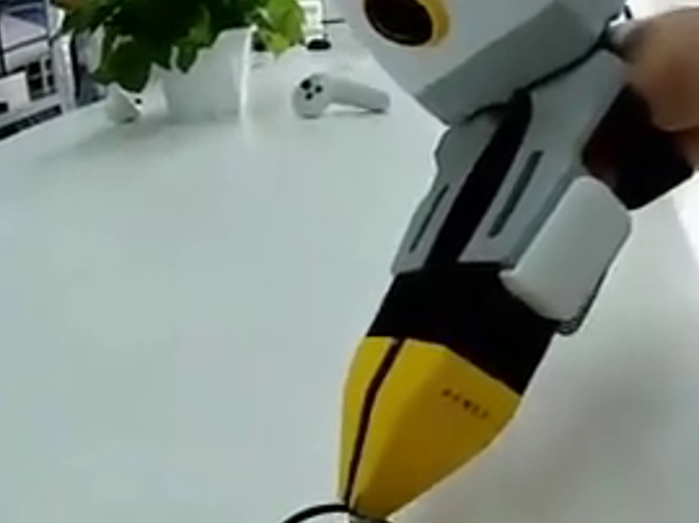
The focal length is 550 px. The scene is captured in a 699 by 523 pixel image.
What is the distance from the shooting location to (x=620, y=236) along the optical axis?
116mm

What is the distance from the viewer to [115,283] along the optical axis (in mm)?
324

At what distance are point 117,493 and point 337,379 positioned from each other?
101 millimetres

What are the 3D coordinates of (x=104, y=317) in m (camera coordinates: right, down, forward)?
(-0.139, 0.029, 0.288)

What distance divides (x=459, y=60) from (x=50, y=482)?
0.684ft

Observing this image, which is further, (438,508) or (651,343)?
(651,343)

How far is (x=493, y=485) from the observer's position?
165mm

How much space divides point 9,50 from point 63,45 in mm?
478

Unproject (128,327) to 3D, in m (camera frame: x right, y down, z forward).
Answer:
(-0.119, 0.033, 0.276)

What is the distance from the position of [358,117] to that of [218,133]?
0.180m

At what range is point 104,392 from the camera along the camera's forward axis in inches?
8.96

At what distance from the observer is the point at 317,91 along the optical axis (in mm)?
705

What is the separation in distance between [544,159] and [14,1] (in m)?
2.809

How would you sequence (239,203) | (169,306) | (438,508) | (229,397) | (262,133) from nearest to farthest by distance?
(438,508) → (229,397) → (169,306) → (239,203) → (262,133)

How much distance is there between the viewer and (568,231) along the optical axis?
0.377 ft

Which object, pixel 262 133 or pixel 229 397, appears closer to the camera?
pixel 229 397

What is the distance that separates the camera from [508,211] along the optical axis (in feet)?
0.432

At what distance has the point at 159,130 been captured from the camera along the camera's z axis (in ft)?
2.469

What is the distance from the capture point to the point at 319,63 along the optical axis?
1.328 metres

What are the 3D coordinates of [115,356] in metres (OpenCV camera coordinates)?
(-0.118, 0.044, 0.253)

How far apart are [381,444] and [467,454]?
20mm

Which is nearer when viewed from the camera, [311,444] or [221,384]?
[311,444]

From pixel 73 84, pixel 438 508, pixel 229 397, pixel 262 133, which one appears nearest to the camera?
pixel 438 508
